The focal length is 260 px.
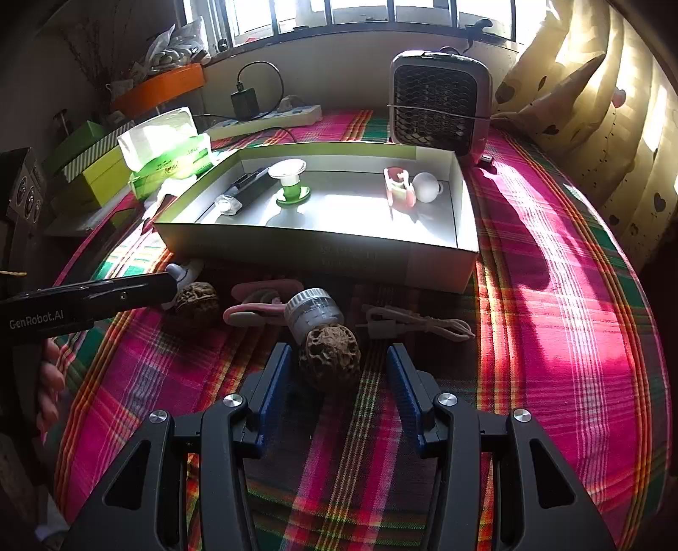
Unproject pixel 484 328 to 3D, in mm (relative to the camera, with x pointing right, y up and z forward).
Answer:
(85, -25, 131)

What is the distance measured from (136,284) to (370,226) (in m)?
0.165

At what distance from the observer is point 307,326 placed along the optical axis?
12.0cm

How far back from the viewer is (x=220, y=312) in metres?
0.158

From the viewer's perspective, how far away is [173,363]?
0.135m

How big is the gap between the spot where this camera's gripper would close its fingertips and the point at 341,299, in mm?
38

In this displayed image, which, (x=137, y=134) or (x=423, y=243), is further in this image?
(x=137, y=134)

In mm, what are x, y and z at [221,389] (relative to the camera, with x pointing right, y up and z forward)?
(-63, -57, 124)

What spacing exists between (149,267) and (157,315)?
68 millimetres

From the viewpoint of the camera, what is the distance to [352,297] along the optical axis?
15.5 centimetres

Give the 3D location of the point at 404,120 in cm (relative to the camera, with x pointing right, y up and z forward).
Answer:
(7.5, 18.3, 24.2)

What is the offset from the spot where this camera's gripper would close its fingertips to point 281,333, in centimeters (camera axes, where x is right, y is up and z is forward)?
(-3.2, 0.9, 1.5)

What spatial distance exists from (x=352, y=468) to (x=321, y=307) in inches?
3.04

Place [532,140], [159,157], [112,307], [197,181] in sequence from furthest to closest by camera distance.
[532,140]
[159,157]
[197,181]
[112,307]

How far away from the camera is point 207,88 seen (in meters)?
0.508

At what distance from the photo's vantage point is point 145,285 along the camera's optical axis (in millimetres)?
120

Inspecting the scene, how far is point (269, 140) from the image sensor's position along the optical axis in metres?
0.370

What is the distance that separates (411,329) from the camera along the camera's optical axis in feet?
0.415

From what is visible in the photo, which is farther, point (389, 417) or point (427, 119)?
point (427, 119)

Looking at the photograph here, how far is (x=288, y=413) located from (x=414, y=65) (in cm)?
31.6

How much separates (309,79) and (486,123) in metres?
0.477

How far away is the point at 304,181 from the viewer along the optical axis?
9.85 inches

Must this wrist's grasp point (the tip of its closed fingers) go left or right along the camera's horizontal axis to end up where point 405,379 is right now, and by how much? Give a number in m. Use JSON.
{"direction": "right", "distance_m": 0.024}

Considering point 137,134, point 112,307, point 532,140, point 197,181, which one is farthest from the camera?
point 532,140

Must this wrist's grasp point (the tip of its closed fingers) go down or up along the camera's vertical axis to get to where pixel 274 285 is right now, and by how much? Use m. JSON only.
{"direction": "up", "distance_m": 0.036}

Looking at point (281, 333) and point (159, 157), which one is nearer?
point (281, 333)

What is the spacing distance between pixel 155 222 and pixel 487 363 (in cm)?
25.6
